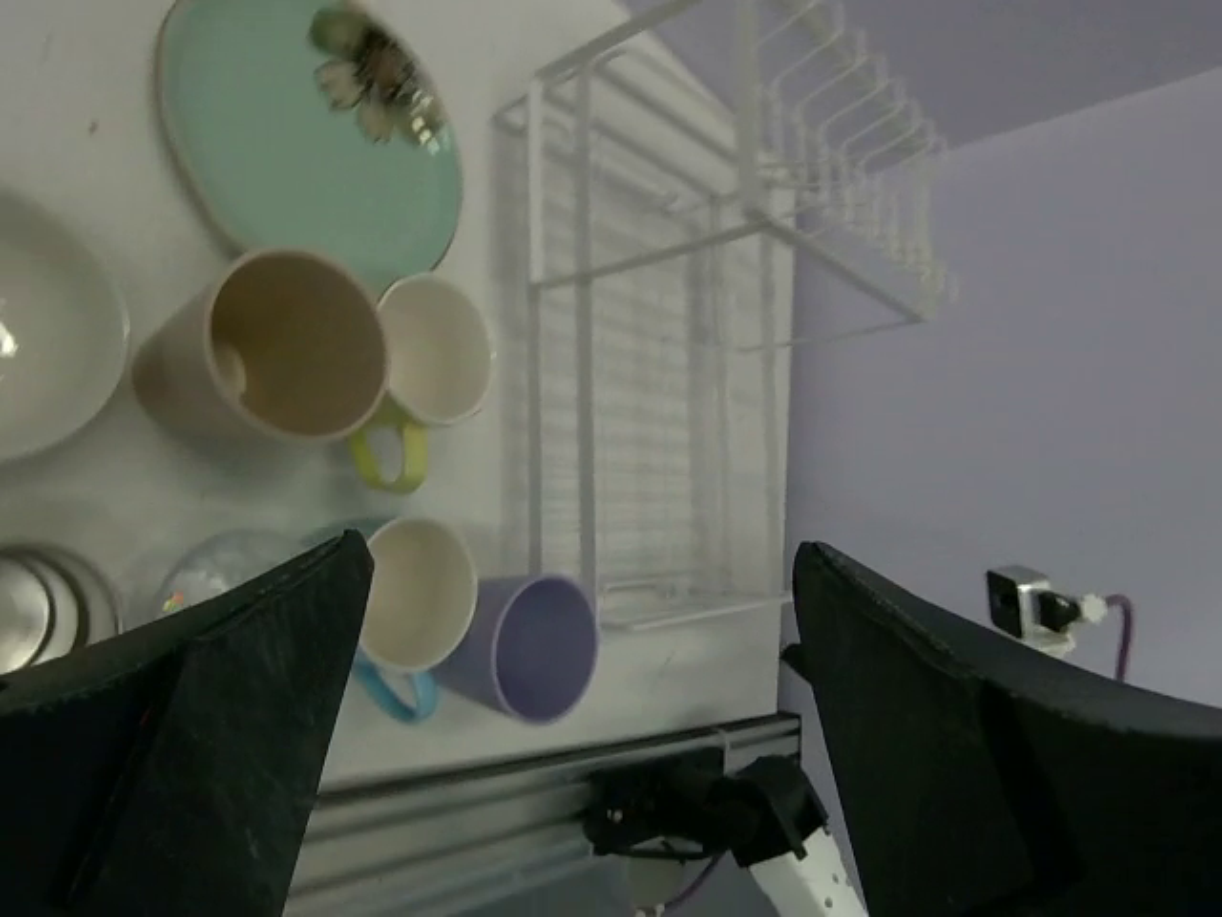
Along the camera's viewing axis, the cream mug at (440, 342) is 0.44m out.
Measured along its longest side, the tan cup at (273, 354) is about 0.12m.
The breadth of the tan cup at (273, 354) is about 0.08m.
